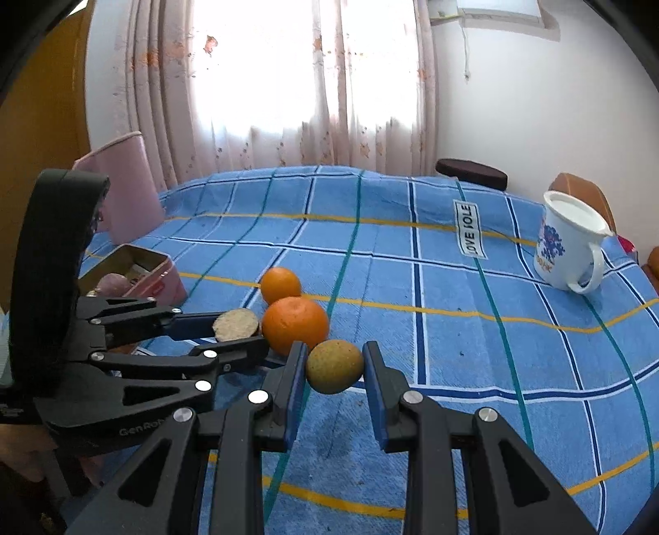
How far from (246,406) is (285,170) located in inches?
16.11

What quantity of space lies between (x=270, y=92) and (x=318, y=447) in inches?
54.14

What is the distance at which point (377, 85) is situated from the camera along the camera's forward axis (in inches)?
53.01

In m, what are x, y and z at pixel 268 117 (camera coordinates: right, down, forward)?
(-0.320, -0.837, 1.046)

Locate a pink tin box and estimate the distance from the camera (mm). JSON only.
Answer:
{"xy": [158, 273], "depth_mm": 201}

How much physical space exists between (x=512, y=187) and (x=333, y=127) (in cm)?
165.4

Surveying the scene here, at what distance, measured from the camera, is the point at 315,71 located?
99.4 centimetres

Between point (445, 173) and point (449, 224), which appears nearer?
point (449, 224)

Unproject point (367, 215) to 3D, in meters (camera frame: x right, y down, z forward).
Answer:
(0.049, -0.094, 0.341)

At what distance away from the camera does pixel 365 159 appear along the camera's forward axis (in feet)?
5.160

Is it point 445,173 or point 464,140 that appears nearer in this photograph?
point 445,173

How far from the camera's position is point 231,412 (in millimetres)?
66

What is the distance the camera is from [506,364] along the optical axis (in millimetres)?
150

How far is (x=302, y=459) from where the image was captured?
0.383ft

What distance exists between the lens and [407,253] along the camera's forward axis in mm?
279

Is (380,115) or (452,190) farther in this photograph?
(380,115)

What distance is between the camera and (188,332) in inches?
5.94

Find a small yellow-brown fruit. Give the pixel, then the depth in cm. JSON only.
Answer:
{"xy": [334, 366], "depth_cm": 10.6}

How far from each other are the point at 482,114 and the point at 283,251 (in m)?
2.395
